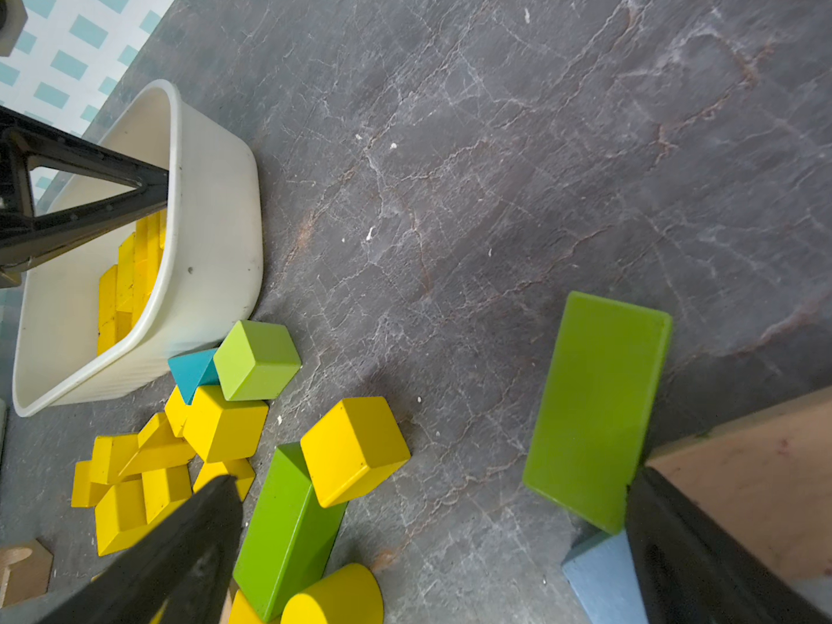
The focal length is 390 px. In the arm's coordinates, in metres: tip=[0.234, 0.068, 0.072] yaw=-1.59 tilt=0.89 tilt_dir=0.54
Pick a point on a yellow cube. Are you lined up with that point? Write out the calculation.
Yellow cube: pixel (355, 449)
Spot straight below the gripper: (525, 465)
Gap right in the image ≈ -0.058 m
Gap up in the image ≈ 0.004 m
Image right, in the arm's axes = (cos(yaw), sin(yaw)) = (cos(-1.59), sin(-1.59)) = (-0.019, -1.000)
Image up, in the arm's axes = (-sin(yaw), cos(yaw)) = (1.000, -0.019)
Move = gap right × image right + gap up × image up = -0.058 × (-0.019, -1.000) + 0.004 × (1.000, -0.019) = (0.005, 0.058) m
Target = tip + move = (0.234, 0.068) + (0.005, 0.058) = (0.239, 0.126) m
Length of the move = √(0.005² + 0.058²) = 0.058 m
Lined up (within 0.02 m)? 0.058 ≥ 0.02, so no
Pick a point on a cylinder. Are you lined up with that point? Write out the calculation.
Cylinder: pixel (331, 602)
Spot straight below the gripper: (525, 465)
Gap right in the image ≈ -0.074 m
Gap up in the image ≈ -0.051 m
Image right, in the arm's axes = (cos(yaw), sin(yaw)) = (cos(-1.59), sin(-1.59)) = (-0.019, -1.000)
Image up, in the arm's axes = (-sin(yaw), cos(yaw)) = (1.000, -0.019)
Move = gap right × image right + gap up × image up = -0.074 × (-0.019, -1.000) + (-0.051) × (1.000, -0.019) = (-0.050, 0.075) m
Target = tip + move = (0.234, 0.068) + (-0.050, 0.075) = (0.184, 0.143) m
Length of the move = √((-0.050)² + 0.075²) = 0.090 m
Lined up (within 0.02 m)? 0.090 ≥ 0.02, so no
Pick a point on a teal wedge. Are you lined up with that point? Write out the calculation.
Teal wedge: pixel (191, 370)
Spot straight below the gripper: (525, 465)
Gap right in the image ≈ -0.189 m
Gap up in the image ≈ 0.035 m
Image right, in the arm's axes = (cos(yaw), sin(yaw)) = (cos(-1.59), sin(-1.59)) = (-0.019, -1.000)
Image up, in the arm's axes = (-sin(yaw), cos(yaw)) = (1.000, -0.019)
Move = gap right × image right + gap up × image up = -0.189 × (-0.019, -1.000) + 0.035 × (1.000, -0.019) = (0.039, 0.188) m
Target = tip + move = (0.234, 0.068) + (0.039, 0.188) = (0.273, 0.256) m
Length of the move = √(0.039² + 0.188²) = 0.192 m
Lined up (within 0.02 m)? 0.192 ≥ 0.02, so no
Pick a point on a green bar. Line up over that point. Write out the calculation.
Green bar: pixel (290, 525)
Spot straight below the gripper: (525, 465)
Gap right in the image ≈ -0.094 m
Gap up in the image ≈ -0.028 m
Image right, in the arm's axes = (cos(yaw), sin(yaw)) = (cos(-1.59), sin(-1.59)) = (-0.019, -1.000)
Image up, in the arm's axes = (-sin(yaw), cos(yaw)) = (1.000, -0.019)
Move = gap right × image right + gap up × image up = -0.094 × (-0.019, -1.000) + (-0.028) × (1.000, -0.019) = (-0.026, 0.095) m
Target = tip + move = (0.234, 0.068) + (-0.026, 0.095) = (0.208, 0.163) m
Length of the move = √((-0.026)² + 0.095²) = 0.098 m
Lined up to begin with (within 0.02 m)? 0.098 ≥ 0.02, so no
